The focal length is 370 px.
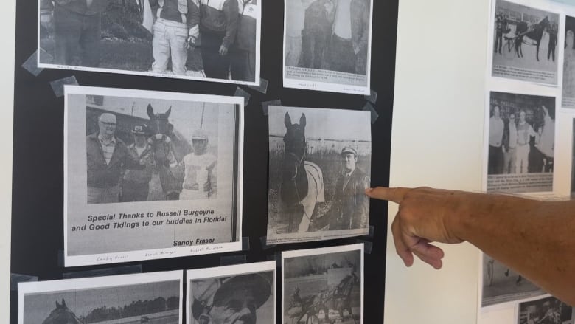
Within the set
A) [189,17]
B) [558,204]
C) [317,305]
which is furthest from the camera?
[317,305]

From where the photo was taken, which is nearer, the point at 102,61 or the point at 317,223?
the point at 102,61

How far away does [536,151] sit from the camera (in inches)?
28.7

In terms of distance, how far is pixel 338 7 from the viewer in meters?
0.57

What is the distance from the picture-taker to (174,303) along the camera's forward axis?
0.51 metres

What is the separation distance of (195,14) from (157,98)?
0.41 ft

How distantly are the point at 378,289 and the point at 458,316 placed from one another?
198mm

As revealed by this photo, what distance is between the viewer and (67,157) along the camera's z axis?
0.45 meters

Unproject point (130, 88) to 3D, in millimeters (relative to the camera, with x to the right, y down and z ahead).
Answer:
(-204, -95, 476)

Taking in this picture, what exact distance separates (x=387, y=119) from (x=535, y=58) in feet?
1.16

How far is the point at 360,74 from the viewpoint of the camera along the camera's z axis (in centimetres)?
59

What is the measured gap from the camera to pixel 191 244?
0.51m

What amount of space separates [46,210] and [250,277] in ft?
0.93

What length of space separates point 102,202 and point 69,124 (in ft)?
0.34

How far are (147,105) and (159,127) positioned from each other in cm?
3

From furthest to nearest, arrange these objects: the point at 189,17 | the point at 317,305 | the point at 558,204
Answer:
the point at 317,305 > the point at 189,17 > the point at 558,204

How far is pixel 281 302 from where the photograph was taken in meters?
0.57

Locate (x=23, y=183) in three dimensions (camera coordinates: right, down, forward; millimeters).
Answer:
(-318, 26, 442)

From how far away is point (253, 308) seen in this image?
0.55 metres

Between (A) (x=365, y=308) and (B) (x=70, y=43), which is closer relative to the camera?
(B) (x=70, y=43)

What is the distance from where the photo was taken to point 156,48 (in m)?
0.48

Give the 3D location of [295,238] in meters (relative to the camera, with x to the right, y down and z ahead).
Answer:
(0.01, 0.12, 0.57)

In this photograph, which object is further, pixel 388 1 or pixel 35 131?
pixel 388 1
